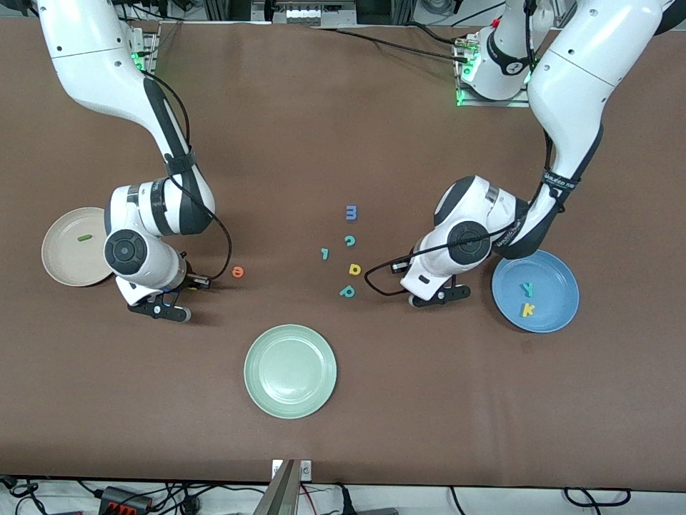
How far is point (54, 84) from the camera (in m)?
1.278
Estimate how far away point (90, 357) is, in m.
1.043
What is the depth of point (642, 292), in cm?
108.5
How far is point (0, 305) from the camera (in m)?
1.081
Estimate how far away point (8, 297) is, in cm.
108.6
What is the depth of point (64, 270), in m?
1.101
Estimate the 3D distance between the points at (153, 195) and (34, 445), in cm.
62.3
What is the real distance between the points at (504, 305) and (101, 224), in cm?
97.7
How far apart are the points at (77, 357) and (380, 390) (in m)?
0.677
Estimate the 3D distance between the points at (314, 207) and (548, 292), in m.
0.585
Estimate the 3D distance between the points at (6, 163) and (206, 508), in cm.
97.7
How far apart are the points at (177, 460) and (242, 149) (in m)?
0.753
